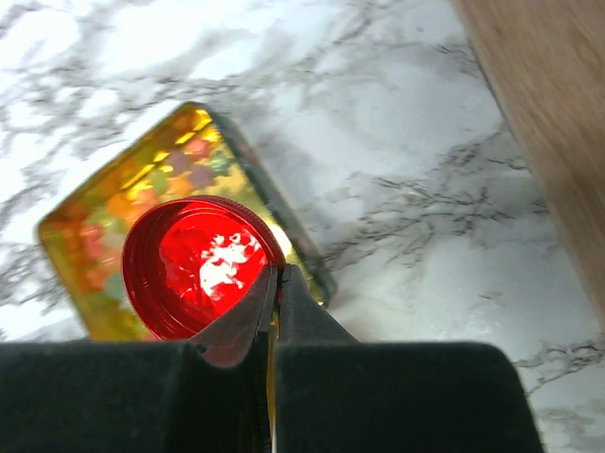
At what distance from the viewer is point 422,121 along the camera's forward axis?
0.936 feet

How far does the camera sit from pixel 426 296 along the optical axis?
0.943ft

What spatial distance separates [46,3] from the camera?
1.176ft

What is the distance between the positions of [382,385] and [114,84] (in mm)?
381

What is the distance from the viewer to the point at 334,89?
29.9 cm

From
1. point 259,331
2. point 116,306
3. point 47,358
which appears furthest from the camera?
point 116,306

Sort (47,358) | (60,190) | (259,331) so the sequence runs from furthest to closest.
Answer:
(60,190) → (259,331) → (47,358)

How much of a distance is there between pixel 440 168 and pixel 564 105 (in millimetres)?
85

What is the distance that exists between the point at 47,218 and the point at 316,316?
0.284 metres

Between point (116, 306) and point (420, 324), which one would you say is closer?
point (420, 324)

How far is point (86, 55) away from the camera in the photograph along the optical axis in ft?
1.146

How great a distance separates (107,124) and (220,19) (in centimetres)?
13.3

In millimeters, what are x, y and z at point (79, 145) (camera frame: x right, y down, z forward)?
(-200, -73, 352)

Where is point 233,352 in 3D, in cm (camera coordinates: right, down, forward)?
(-1.3, 2.3, 7.4)

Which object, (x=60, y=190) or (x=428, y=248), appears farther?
(x=60, y=190)

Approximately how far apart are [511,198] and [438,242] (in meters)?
0.057

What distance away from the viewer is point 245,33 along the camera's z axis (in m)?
0.315

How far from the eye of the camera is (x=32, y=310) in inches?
14.46

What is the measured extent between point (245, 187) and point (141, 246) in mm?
162

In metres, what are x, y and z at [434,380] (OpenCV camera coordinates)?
(0.011, 0.012, 0.032)

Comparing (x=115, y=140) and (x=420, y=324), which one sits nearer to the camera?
(x=420, y=324)

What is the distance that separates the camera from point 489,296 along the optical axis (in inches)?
10.92

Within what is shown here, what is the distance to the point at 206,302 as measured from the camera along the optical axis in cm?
16.0
